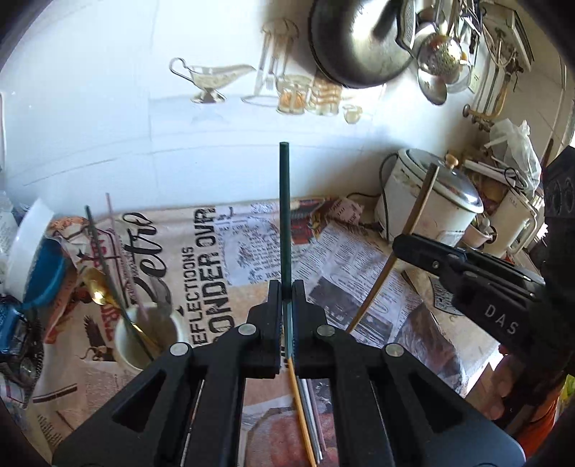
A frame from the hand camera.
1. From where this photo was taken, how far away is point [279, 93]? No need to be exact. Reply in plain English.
From where the picture was taken, point [279, 93] is about 324 mm away.
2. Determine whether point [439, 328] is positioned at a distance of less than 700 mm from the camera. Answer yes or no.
yes
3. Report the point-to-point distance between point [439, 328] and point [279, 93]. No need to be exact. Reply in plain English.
The estimated distance from point [279, 93] to point [439, 328] is 538 mm.
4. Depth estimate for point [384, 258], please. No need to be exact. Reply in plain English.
The estimated depth of point [384, 258] from the camera is 474 mm.
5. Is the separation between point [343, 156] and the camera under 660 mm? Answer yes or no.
yes
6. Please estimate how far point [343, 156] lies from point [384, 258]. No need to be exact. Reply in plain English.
Going straight from point [343, 156] to point [384, 258] covers 253 mm.
